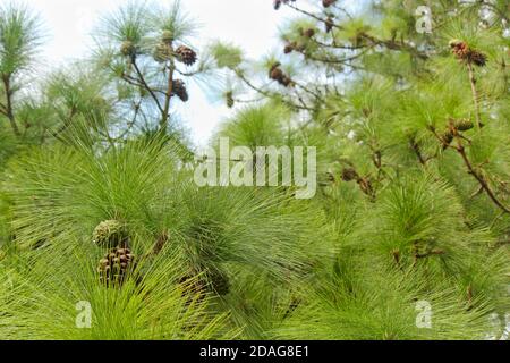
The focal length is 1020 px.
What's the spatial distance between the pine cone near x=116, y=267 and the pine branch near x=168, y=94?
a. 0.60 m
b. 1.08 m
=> b
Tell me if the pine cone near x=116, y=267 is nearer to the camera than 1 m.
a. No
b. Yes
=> a
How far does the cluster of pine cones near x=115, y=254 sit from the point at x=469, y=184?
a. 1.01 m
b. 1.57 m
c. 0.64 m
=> b
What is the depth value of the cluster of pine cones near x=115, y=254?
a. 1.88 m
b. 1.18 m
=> a
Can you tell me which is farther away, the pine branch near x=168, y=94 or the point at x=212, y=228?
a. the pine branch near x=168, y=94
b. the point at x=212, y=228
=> a
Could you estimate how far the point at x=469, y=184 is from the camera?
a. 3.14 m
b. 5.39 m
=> a
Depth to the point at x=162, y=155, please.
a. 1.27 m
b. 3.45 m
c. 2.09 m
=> c
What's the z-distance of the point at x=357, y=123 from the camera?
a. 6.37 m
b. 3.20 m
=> b
